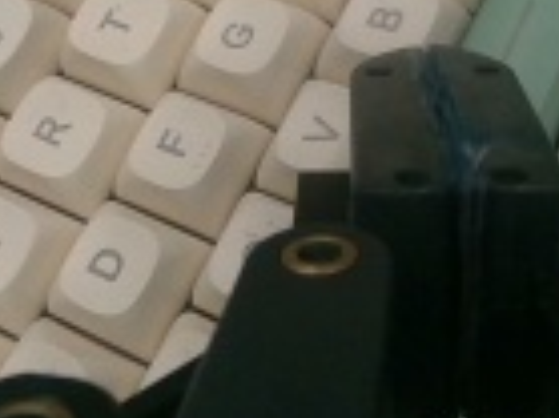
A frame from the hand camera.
- What depth does the camera see the surface at column 408, row 14 at? Tell me briefly.
- It's about 12cm away.
- Depth estimate for the surface at column 548, row 275, please. Tell me briefly.
- It's about 8cm away.
- I need to know which is nearer the camera, the surface at column 187, row 158 or the surface at column 327, row 331. Tell me briefly.
- Pretty sure it's the surface at column 327, row 331.
- So is the surface at column 319, row 62 further from the camera than 30cm, would you say? Answer yes or no.
- No.
- Is it the case that the surface at column 516, row 54 lies farther from the camera than the surface at column 432, row 355? Answer yes or no.
- Yes.
- If you stretched a string from the surface at column 408, row 14 straight to the surface at column 548, row 275, how long would it be? Tell me briefly.
- Best guess: 5cm.
- How far do you reckon the surface at column 319, row 62 is from the surface at column 327, row 331? Tell me briefly.
- I get 6cm.
- Estimate the real-world distance between the surface at column 187, row 158 and the surface at column 432, row 355. Tell me briefly.
- Best guess: 5cm.
